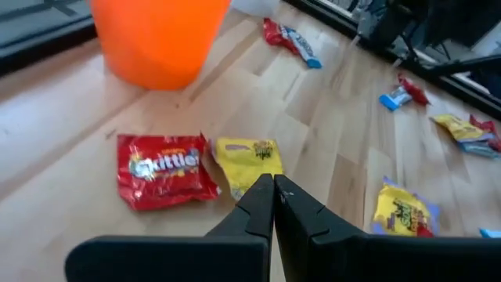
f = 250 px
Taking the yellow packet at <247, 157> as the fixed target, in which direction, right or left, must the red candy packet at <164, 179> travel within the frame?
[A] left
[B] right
[B] right
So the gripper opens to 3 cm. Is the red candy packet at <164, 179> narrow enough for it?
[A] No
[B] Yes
[A] No
